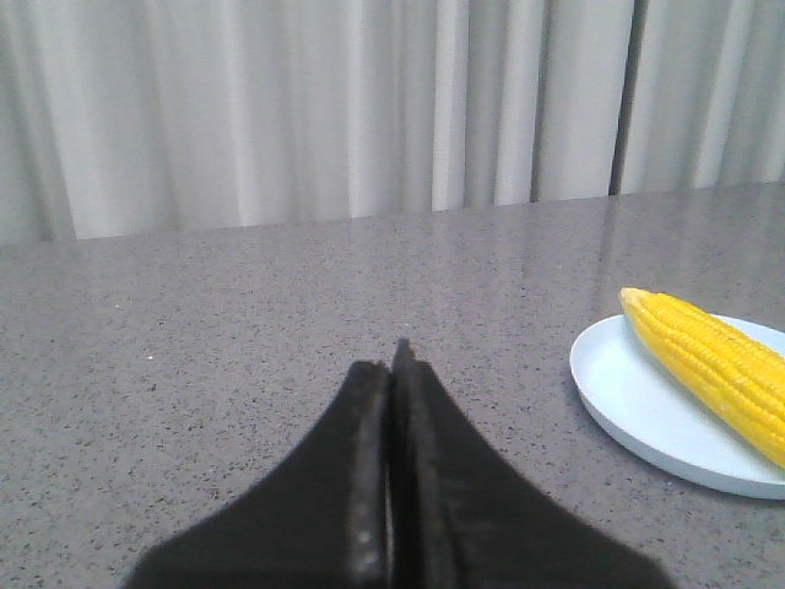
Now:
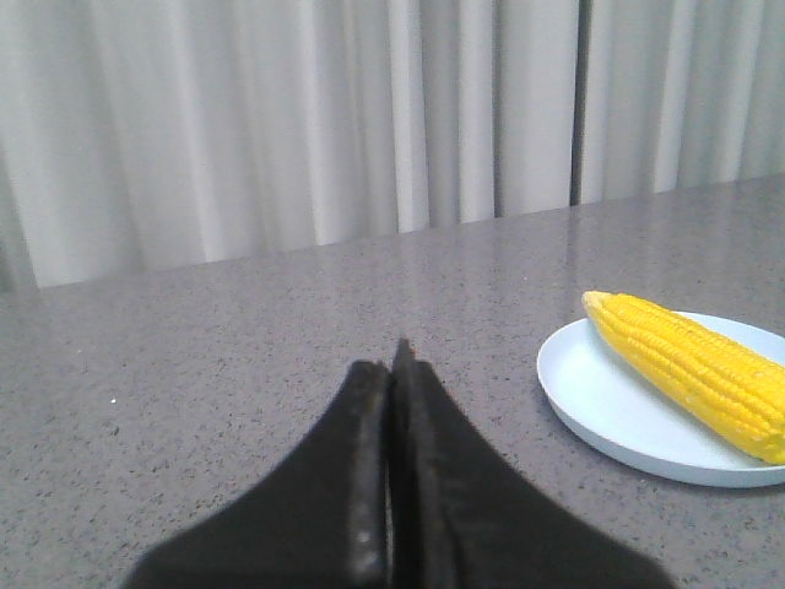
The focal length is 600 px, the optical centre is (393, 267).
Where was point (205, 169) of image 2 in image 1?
[246, 134]
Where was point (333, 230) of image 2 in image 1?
[366, 203]
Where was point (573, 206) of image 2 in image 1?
[612, 196]
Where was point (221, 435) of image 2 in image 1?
[254, 400]
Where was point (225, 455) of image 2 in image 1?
[258, 421]
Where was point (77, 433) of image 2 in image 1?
[116, 387]
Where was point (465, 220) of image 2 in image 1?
[500, 203]
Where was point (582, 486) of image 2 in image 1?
[608, 483]
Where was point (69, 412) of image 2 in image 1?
[108, 365]
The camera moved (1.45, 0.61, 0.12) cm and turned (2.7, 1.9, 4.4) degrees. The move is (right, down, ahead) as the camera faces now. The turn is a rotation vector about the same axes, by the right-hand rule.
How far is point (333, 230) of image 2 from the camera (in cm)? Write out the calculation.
Same point in image 1: (366, 203)
Lens distortion: small
With the camera's turn undone = (366, 203) rotated by (-2.7, -1.9, -4.4) degrees = (342, 234)
Parallax in x = 342 - 333 = 9 px, too small to triangulate
Depth by eye ≈ 75.4 cm
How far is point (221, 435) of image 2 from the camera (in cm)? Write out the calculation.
Same point in image 1: (254, 400)
Lens distortion: small
With the camera's turn undone = (254, 400) rotated by (-2.7, -1.9, -4.4) degrees = (243, 442)
Parallax in x = 243 - 221 = 22 px
Pixels from centre = 243 - 393 = -150 px
Depth = (focal length * move right - pixels from centre * move ahead) / parallax = (600 * 1.45 - (-150) * 0.12) / 22 = (870 - (-18)) / 22 = 888 / 22 = 40.4 cm
